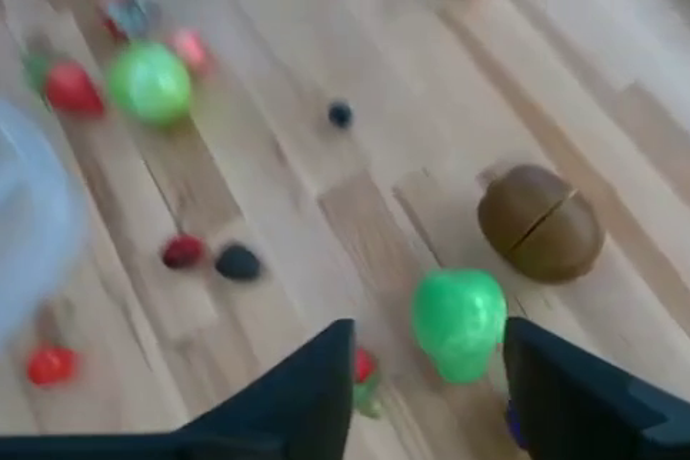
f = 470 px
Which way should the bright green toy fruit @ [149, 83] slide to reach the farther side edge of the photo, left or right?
right
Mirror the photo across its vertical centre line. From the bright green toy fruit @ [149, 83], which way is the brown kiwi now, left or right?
left
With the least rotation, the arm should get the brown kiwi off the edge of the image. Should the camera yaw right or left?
left
